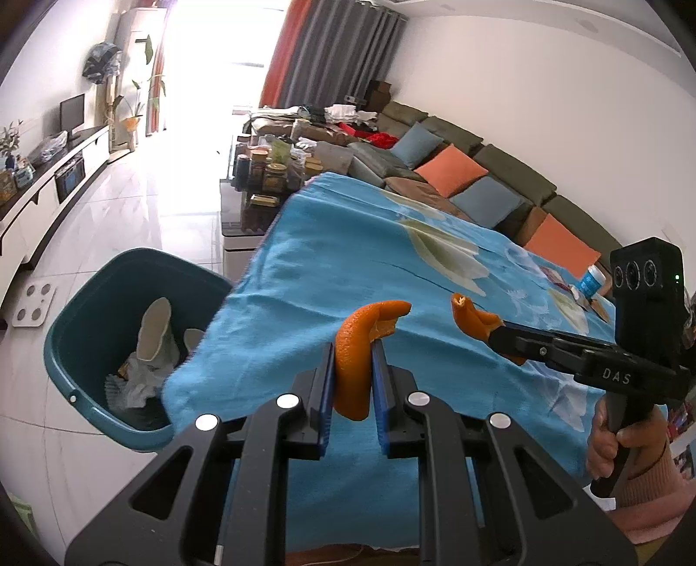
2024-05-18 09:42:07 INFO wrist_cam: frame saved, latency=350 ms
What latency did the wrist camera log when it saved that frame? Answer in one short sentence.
The logged latency was 350 ms.
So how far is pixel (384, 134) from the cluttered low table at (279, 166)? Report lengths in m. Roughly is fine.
Roughly 1.7 m
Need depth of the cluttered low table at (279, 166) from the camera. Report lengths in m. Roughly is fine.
Roughly 1.0 m
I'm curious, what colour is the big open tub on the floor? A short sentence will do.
The tub is dark teal.
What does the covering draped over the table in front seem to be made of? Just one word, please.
Fabric
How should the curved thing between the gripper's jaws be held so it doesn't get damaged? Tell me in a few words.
Gently, without squeezing hard.
